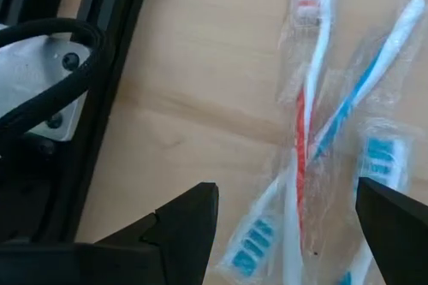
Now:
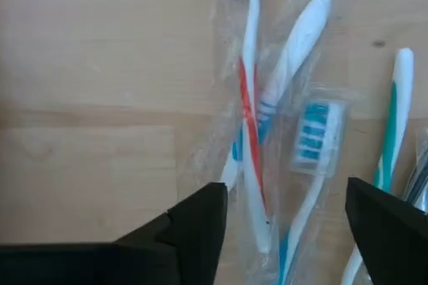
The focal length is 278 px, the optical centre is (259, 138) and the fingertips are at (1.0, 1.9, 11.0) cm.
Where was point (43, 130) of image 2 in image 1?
[177, 121]
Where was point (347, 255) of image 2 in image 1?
out of view
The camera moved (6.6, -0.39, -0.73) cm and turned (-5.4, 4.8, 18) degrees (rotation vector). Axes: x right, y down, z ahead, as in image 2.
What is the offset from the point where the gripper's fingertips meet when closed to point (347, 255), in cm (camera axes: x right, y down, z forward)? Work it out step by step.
Match in image 1: out of view, so can't triangulate
Depth by eye ≈ 14.7 cm
Right of the camera = (x - centre x) * depth / focal length = (347 - 259) * 14.7 / 278 = 4.7 cm
Down from the camera = (y - centre y) * depth / focal length = (255 - 138) * 14.7 / 278 = 6.2 cm
From the fingertips = (right, down, depth) - fingertips = (4.7, 6.2, 14.7) - (1.0, 1.9, 11.0) = (3.7, 4.3, 3.7) cm
Between the fingers? no
